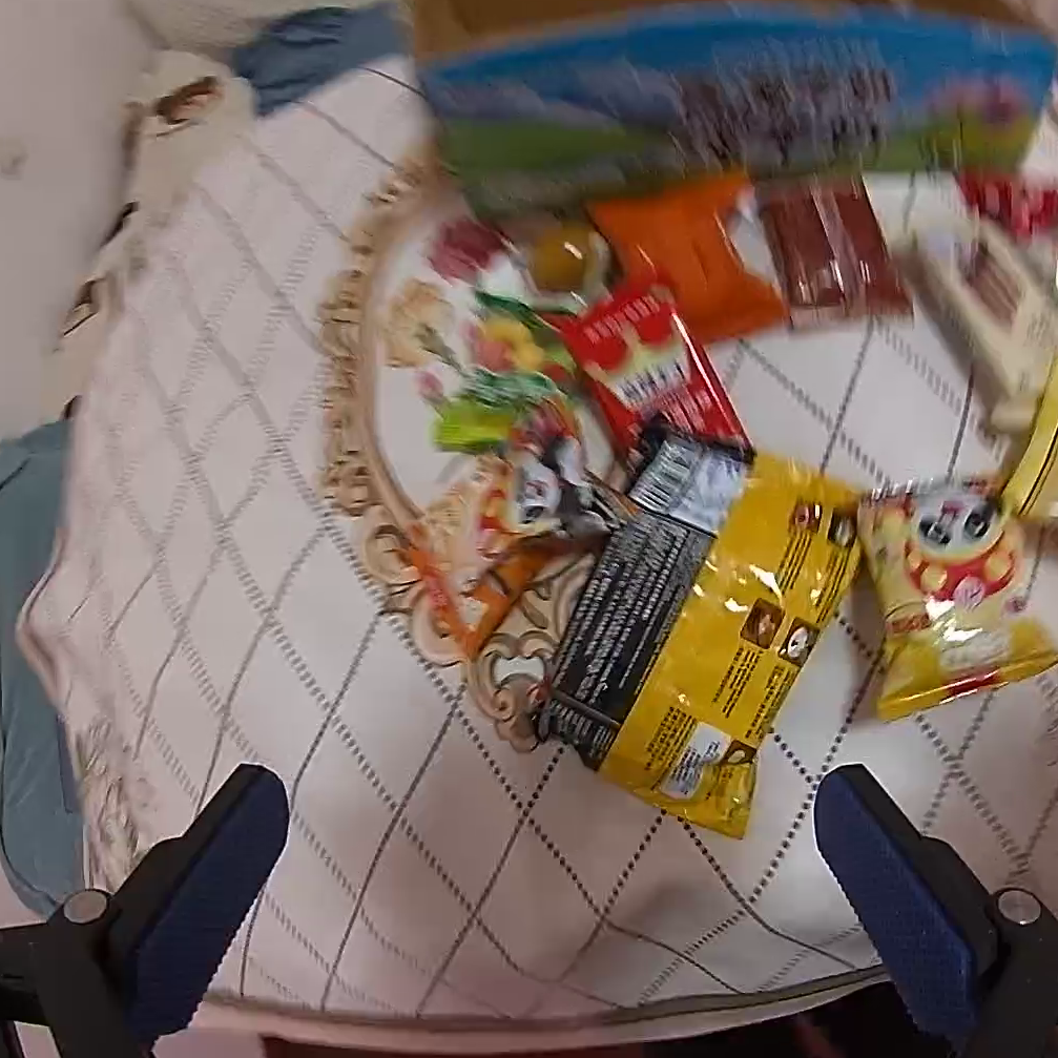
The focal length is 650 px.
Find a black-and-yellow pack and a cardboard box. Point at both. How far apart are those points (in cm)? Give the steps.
Black-and-yellow pack: at (703, 608), depth ≈ 21.3 cm
Cardboard box: at (890, 73), depth ≈ 15.5 cm
Gap in the image plane ≈ 20.8 cm
Depth gap = 21.3 - 15.5 = 5.8 cm
Straight-line distance = √(gap in the image plane² + depth gap²) = √(20.8² + 5.8²) = 21.6 cm
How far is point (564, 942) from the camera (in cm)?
21.7
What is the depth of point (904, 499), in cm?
20.5
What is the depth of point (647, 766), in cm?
21.2
